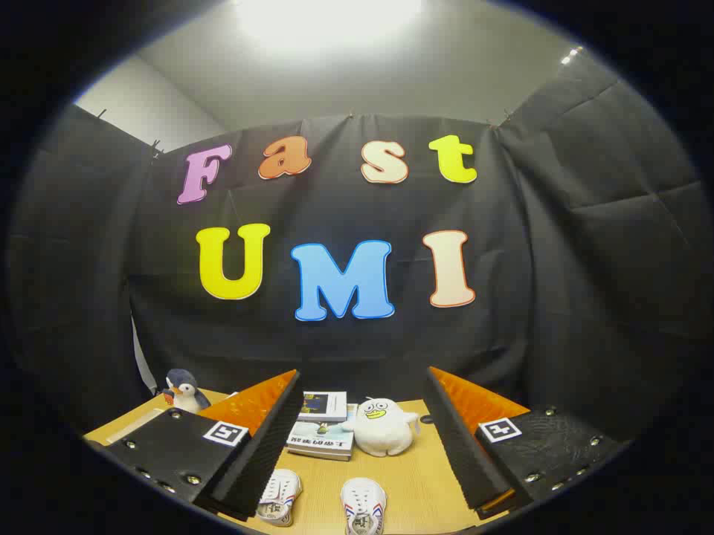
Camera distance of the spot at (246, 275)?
0.891 m
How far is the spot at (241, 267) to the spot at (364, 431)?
0.789 m
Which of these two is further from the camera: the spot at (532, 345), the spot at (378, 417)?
The spot at (532, 345)
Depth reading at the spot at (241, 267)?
0.898 m
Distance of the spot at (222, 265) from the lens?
0.902 m
